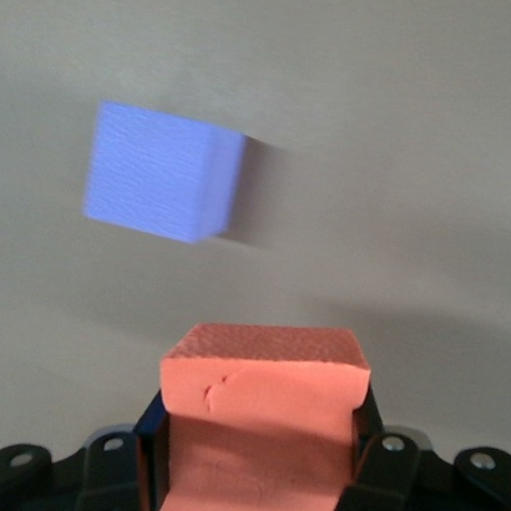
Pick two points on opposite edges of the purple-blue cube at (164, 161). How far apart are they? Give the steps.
True size: about 5.9 cm
Opposite edges: (149, 232), (175, 116)
Apparent size = sqrt((175 - 149)^2 + (232 - 116)^2) = 119 px
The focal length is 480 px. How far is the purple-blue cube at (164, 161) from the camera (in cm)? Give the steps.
Distance = focal length * true size / apparent size = 480 * 5.9 / 119 = 23.8 cm
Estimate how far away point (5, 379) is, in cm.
34.0
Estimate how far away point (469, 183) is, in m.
0.276
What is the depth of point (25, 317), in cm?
33.1
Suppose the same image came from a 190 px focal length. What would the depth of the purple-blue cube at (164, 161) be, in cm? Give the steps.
Distance = focal length * true size / apparent size = 190 * 5.9 / 119 = 9.4 cm
